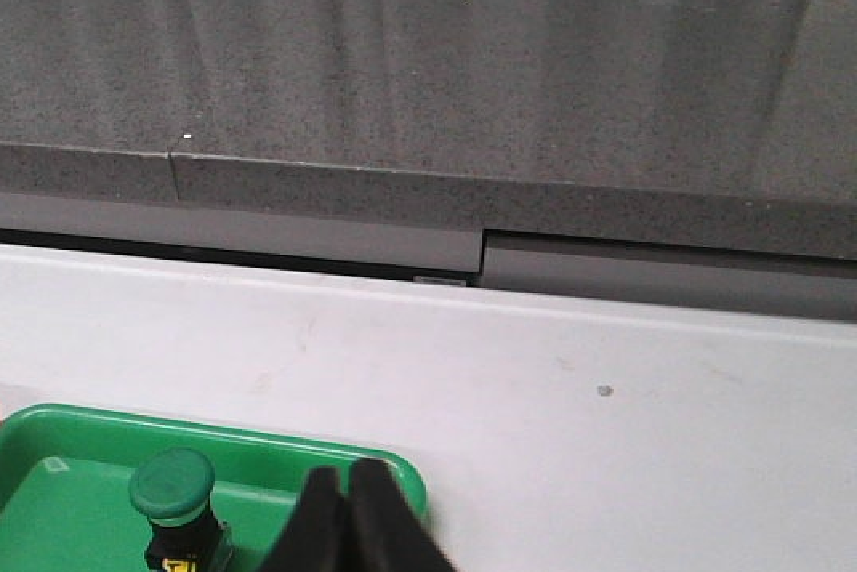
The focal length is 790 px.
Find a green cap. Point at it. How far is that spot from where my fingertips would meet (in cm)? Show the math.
Where the fingertips would meet: at (359, 524), depth ≈ 11.7 cm
Green cap: at (172, 486), depth ≈ 35.6 cm
Ahead = object depth − fingertip depth = 35.6 − 11.7 = 23.9 cm
Right of the fingertips ≈ -7.8 cm
Down from the fingertips ≈ 4.8 cm
Total distance = √(ahead² + right² + down²) = √(23.9² + (-7.8)² + 4.8²) = 25.6 cm
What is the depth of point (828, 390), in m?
0.49
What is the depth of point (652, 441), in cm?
46.6
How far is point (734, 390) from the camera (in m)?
0.49
